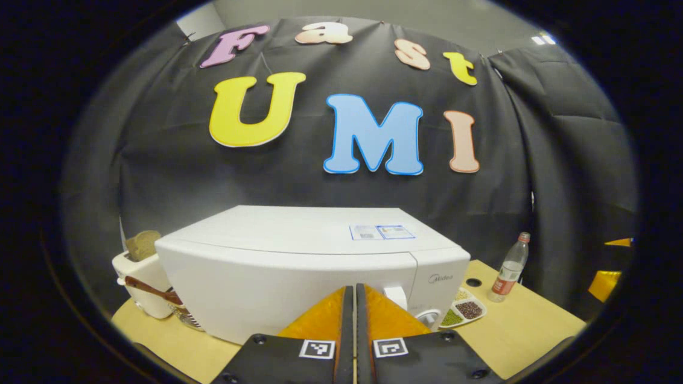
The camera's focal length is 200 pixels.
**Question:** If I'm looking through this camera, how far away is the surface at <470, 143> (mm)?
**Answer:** 717 mm

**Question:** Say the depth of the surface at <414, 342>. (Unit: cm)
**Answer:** 5.9 cm

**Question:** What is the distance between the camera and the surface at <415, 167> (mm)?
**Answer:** 716 mm

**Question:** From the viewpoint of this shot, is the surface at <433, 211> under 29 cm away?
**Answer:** nope

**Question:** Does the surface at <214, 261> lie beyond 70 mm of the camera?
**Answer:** yep

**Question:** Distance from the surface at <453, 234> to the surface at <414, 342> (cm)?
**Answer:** 78.4 cm

